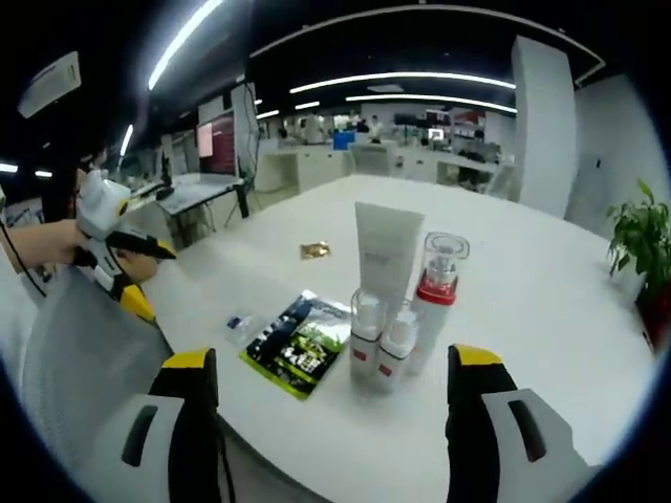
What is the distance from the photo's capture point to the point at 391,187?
956 millimetres

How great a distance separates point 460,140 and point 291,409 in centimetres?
509.8

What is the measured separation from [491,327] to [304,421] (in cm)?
29.2

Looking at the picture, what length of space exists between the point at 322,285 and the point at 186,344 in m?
0.258

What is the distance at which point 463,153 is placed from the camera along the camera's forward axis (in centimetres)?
260.4

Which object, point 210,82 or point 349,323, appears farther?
point 210,82

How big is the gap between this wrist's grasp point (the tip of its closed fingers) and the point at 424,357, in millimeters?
133

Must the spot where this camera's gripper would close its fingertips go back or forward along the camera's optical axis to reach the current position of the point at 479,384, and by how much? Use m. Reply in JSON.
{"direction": "back", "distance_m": 0.068}

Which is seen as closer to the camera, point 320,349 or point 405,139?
point 320,349

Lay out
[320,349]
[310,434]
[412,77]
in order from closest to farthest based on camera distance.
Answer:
[310,434] → [320,349] → [412,77]

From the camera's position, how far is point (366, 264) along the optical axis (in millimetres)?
203

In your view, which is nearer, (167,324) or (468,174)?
(167,324)

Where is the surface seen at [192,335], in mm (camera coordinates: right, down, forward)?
(-225, 134, 290)

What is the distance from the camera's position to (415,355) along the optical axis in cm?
20.7

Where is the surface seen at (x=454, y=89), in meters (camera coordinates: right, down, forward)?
(2.650, -3.531, 3.282)

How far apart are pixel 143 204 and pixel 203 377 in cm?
197.1

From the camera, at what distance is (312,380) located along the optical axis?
230mm

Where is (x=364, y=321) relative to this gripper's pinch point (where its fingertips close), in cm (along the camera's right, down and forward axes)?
(1.6, 0.3, 5.5)

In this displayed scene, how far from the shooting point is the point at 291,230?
1.994ft

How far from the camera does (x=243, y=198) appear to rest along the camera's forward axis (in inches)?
33.29

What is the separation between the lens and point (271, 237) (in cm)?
57.6

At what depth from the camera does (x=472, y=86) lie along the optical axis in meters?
3.005

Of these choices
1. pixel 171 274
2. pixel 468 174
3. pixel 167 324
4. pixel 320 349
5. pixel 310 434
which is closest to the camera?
pixel 310 434

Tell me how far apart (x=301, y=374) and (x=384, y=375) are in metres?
0.103

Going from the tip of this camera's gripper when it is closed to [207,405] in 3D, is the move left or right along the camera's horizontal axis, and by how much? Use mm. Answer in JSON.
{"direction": "left", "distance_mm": 57}

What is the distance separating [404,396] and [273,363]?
0.544 ft

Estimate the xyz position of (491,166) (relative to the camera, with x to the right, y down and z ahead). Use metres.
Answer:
(1.911, -1.041, 2.016)
